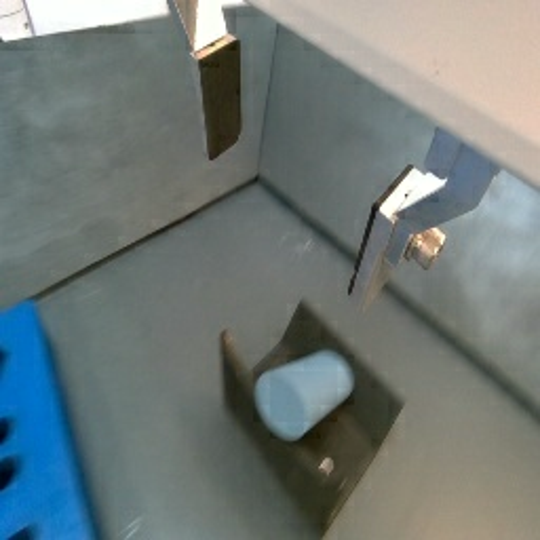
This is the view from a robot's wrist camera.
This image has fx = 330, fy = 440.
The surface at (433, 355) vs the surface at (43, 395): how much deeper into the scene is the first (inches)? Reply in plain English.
Close to 4.2 inches.

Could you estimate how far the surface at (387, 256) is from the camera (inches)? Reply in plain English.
I'd estimate 4.4 inches.

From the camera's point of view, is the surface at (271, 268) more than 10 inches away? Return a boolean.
true

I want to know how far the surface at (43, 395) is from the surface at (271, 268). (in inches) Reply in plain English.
roughly 10.1 inches

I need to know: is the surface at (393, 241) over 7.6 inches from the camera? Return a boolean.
false

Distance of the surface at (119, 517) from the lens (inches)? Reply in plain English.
Approximately 9.9 inches.

